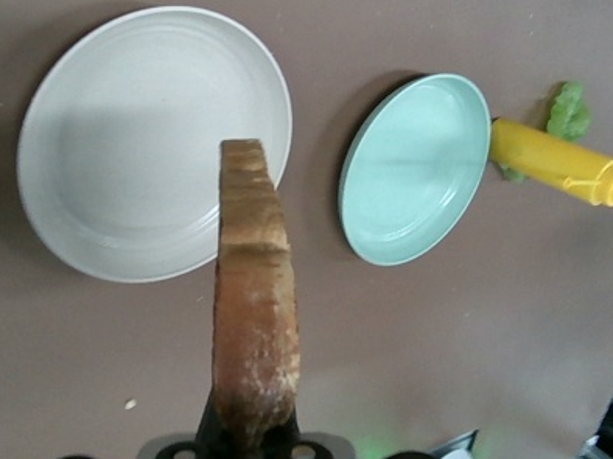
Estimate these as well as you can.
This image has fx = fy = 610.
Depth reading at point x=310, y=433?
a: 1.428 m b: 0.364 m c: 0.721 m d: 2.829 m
c
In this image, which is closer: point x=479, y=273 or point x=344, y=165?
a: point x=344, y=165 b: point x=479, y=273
a
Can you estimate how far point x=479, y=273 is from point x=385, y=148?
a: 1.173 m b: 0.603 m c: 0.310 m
c
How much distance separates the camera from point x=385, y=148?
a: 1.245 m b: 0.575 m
b
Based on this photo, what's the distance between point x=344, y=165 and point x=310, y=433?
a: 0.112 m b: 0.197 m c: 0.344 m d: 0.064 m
c
